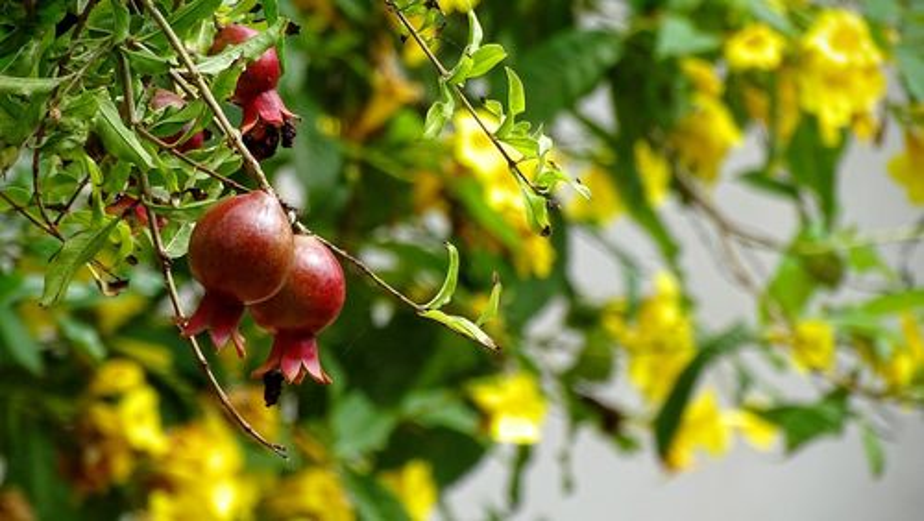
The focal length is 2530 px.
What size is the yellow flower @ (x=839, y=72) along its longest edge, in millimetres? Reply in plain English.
Roughly 95 mm at its longest.
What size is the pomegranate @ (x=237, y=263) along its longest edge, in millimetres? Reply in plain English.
Roughly 56 mm at its longest.
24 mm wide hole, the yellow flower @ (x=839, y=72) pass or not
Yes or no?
no
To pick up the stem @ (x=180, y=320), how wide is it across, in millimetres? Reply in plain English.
Probably around 3 mm.
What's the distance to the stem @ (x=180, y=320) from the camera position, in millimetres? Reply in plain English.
It's roughly 928 mm from the lens.
